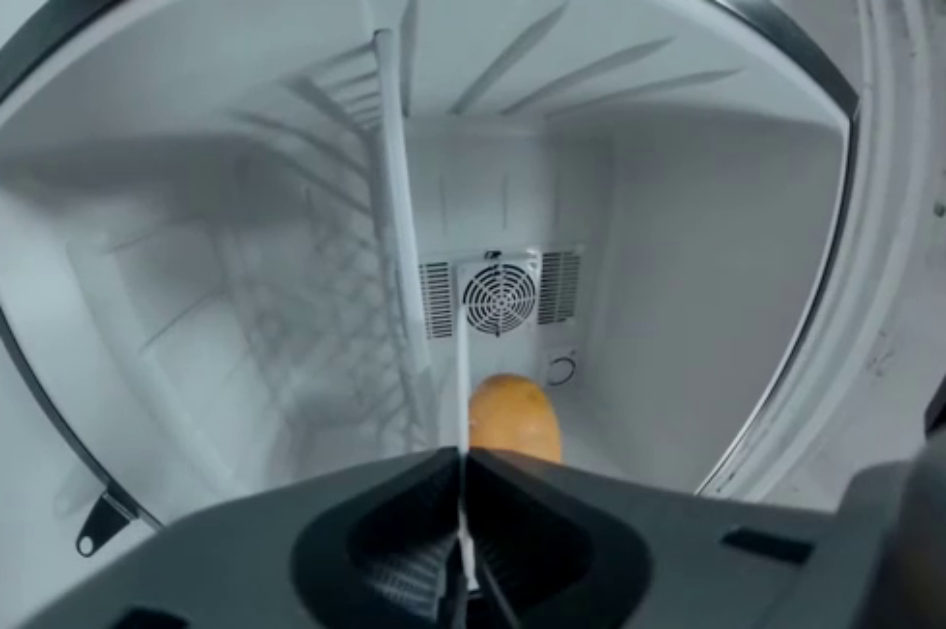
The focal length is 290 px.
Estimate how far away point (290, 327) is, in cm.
27.2
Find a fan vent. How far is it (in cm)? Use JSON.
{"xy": [558, 267], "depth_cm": 30.3}
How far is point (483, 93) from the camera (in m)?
0.146
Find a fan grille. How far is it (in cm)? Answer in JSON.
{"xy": [499, 298], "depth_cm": 29.7}
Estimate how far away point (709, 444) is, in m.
0.192
